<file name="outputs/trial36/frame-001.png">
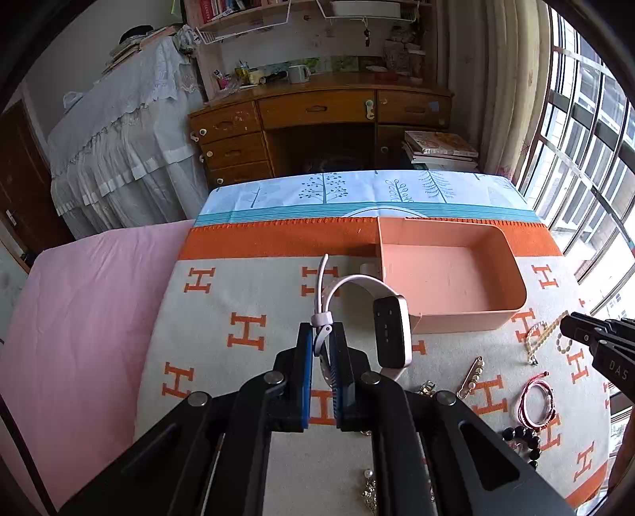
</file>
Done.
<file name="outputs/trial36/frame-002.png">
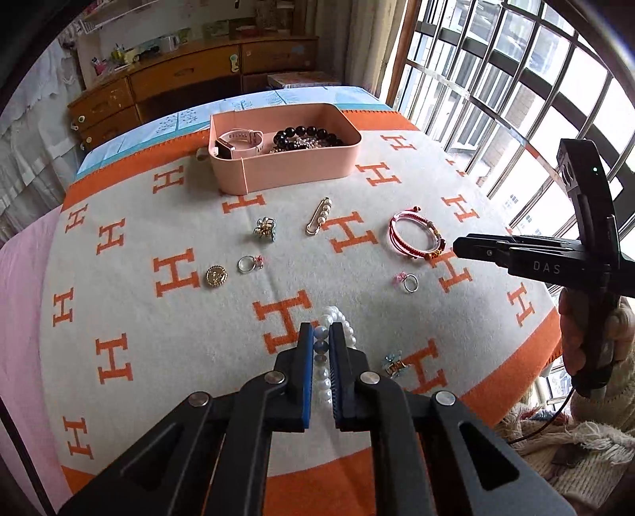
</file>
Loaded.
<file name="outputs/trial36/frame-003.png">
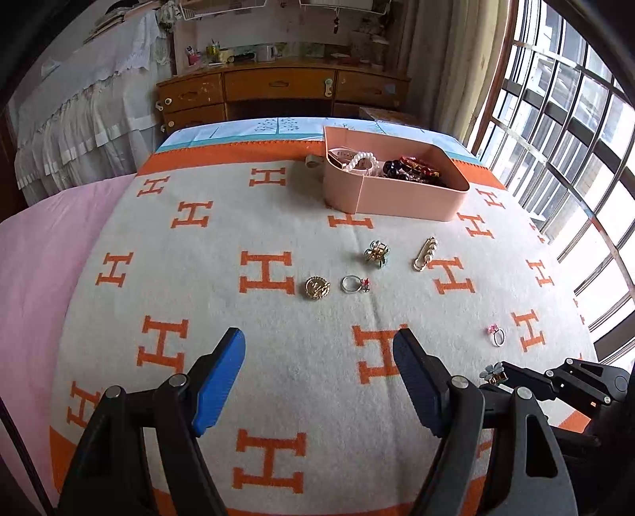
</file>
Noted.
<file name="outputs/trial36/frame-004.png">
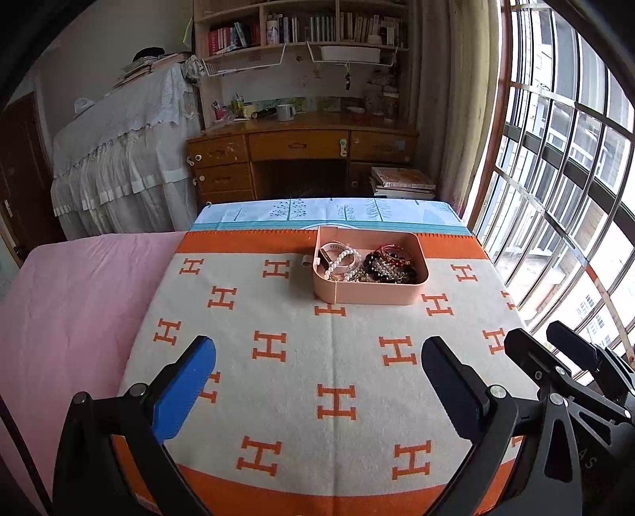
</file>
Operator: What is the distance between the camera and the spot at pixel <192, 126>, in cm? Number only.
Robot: 113.6
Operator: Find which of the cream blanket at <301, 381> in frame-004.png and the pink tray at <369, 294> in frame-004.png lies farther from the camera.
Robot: pink tray
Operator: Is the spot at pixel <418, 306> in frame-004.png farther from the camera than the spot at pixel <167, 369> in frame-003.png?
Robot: yep
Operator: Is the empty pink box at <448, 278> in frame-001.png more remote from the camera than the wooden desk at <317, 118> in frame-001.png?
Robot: nope
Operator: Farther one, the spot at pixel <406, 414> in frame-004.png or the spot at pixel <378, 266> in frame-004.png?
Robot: spot at pixel <378, 266> in frame-004.png
